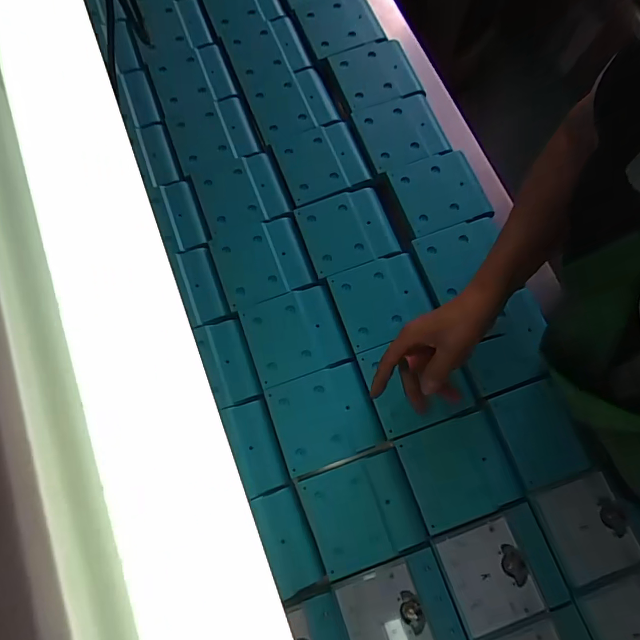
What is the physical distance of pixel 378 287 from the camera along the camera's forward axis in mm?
537

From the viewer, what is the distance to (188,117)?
2.024 feet

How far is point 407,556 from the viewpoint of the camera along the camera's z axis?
46.0 cm

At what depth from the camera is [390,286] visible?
0.536 metres

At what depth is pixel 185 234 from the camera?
22.12 inches

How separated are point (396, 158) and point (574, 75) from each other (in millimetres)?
1293

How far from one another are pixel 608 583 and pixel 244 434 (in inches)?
15.85

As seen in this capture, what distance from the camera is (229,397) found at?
506 mm

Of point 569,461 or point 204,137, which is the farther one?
point 204,137

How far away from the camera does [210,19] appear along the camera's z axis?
25.50 inches

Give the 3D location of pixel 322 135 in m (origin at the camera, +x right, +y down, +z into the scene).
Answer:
(0.003, -0.248, 0.594)

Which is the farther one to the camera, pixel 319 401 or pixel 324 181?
pixel 324 181

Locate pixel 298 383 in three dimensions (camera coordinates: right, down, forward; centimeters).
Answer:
(-2.5, 7.4, 50.8)

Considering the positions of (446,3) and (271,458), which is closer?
(271,458)

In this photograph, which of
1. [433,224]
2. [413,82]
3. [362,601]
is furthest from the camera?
[413,82]

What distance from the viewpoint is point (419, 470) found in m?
0.477

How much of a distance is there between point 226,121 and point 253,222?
163mm

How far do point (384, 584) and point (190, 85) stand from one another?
2.213 ft

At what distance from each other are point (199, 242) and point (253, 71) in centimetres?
27.0

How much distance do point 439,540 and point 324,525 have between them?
12.0 centimetres

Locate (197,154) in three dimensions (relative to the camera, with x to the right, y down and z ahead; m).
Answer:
(-0.163, -0.220, 0.589)

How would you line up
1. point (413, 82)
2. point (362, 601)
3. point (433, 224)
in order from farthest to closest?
point (413, 82)
point (433, 224)
point (362, 601)

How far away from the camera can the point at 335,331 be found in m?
0.524
